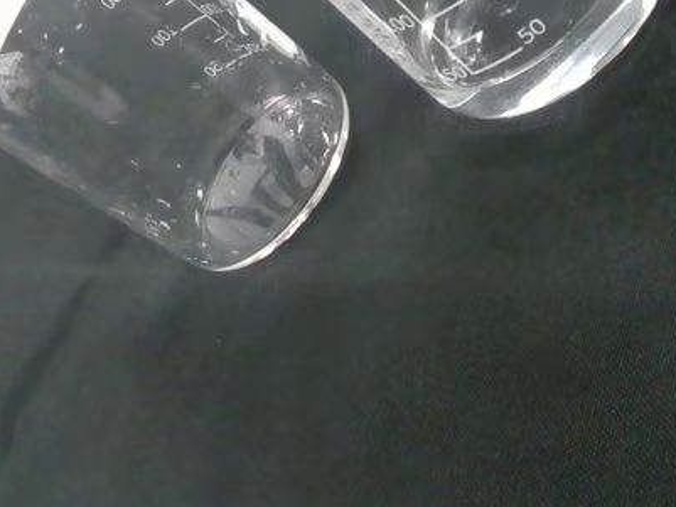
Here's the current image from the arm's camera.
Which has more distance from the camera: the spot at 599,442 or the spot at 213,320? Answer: The spot at 213,320
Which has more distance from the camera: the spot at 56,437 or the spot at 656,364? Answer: The spot at 56,437
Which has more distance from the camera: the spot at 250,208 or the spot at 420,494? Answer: The spot at 250,208
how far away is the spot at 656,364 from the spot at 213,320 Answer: Approx. 127 millimetres
